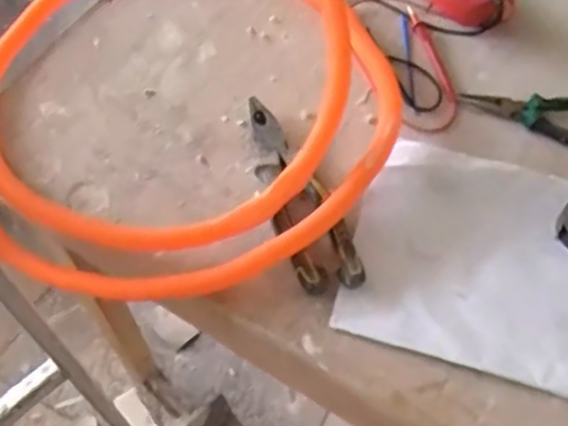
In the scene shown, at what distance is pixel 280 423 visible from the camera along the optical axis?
1.301 meters

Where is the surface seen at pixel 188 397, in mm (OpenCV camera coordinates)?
(-184, 354, 1333)

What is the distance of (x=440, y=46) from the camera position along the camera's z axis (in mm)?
718

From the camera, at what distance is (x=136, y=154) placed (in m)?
0.649

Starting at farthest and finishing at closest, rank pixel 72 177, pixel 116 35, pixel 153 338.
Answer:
pixel 153 338, pixel 116 35, pixel 72 177

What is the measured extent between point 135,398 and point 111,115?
0.811m

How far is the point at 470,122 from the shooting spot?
26.26 inches

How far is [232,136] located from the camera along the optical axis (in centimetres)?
65.8

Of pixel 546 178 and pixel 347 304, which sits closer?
pixel 347 304

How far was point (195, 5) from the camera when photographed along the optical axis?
74.3cm

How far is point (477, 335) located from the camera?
56.3 cm

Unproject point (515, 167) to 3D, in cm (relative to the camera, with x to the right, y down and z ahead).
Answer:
(21.7, -4.3, 64.1)

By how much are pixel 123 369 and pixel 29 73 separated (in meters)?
0.791

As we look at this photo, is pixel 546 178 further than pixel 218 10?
No

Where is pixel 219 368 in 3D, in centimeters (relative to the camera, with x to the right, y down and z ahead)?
(-12.6, 30.5, 135.4)

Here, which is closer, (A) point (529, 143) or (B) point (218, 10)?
(A) point (529, 143)

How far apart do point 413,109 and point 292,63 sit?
0.444ft

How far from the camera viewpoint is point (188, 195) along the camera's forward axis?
63.2 cm

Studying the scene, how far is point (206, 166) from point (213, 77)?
0.349ft

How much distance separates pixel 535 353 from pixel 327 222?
0.654 feet

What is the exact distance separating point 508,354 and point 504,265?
8.1 centimetres

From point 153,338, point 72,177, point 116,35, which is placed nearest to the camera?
point 72,177

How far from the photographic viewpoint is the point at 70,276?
589 mm
